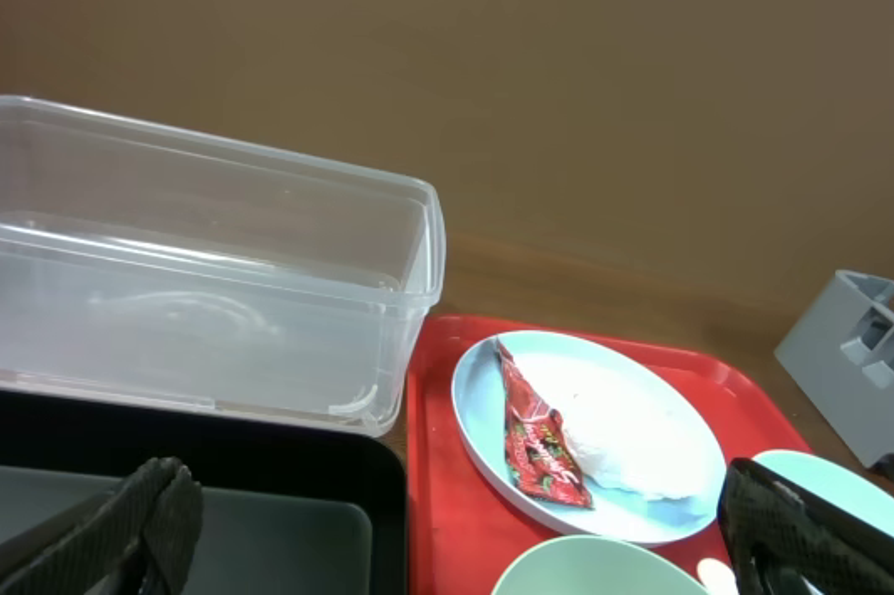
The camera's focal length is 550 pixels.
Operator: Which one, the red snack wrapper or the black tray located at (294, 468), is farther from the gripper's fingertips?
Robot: The red snack wrapper
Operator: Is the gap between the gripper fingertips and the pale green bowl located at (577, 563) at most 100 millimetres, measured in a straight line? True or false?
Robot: False
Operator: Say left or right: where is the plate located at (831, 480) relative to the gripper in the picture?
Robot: Right
